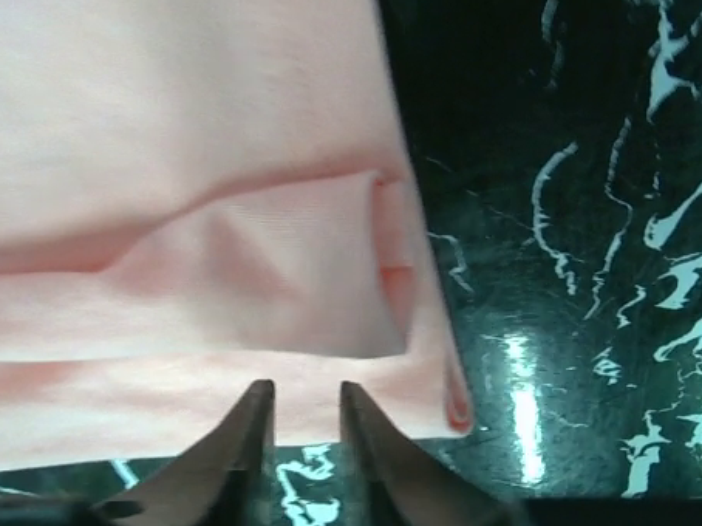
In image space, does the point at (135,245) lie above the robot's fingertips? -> Yes
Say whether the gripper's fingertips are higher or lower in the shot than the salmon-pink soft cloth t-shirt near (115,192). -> Lower
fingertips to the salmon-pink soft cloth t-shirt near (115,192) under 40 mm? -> No
